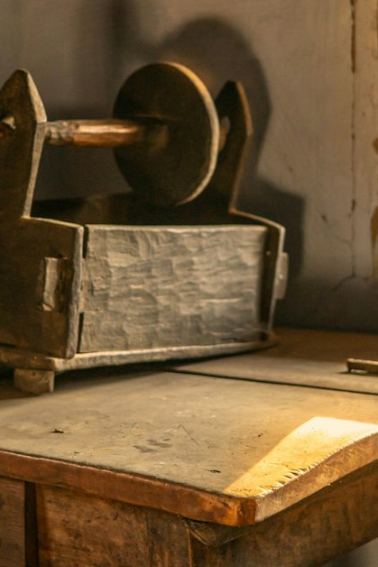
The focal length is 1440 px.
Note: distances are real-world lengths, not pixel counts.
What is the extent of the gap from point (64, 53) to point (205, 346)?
2.78 feet

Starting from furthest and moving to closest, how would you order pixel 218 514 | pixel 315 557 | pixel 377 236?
pixel 377 236 → pixel 315 557 → pixel 218 514

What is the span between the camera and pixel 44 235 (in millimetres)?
2237

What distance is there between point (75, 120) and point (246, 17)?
451 millimetres

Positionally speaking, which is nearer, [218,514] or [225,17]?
[218,514]

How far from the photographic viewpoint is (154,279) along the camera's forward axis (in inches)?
92.3

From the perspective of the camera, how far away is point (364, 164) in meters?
2.69

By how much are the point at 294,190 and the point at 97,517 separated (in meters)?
1.04

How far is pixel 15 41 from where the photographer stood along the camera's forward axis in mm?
3042

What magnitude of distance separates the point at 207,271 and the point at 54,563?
0.64 metres

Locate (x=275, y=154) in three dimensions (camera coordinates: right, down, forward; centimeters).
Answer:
(17, -25, 279)

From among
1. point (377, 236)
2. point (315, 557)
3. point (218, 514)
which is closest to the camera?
point (218, 514)

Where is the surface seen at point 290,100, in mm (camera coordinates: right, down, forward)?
(196, -350, 2757)

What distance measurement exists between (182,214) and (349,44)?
1.46 feet

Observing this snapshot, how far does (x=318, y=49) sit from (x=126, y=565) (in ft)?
3.90

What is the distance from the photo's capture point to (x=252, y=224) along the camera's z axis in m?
2.52

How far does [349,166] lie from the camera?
2.71 m

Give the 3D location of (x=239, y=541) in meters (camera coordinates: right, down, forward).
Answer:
(0.06, 0.33, 1.89)

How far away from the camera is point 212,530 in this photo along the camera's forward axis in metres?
1.80

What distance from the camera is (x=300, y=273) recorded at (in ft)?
9.20

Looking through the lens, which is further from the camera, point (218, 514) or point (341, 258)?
point (341, 258)

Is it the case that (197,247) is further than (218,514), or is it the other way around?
(197,247)

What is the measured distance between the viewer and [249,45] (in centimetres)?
279
